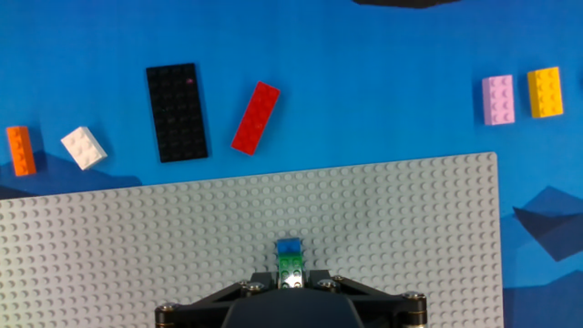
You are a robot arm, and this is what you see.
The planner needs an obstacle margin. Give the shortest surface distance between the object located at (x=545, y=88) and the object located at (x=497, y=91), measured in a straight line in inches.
0.5

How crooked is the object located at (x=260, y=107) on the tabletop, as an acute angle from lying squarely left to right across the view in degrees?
66

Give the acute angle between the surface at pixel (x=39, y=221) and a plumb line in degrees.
88

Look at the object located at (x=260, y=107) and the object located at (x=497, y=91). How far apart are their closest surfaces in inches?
5.5

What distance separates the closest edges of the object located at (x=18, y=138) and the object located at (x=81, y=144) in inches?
0.9

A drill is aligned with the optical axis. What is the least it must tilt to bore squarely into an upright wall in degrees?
85

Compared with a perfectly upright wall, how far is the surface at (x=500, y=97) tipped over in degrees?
88

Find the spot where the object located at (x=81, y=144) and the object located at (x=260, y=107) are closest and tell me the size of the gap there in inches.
3.3

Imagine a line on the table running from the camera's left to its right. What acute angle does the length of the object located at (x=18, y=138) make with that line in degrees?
82

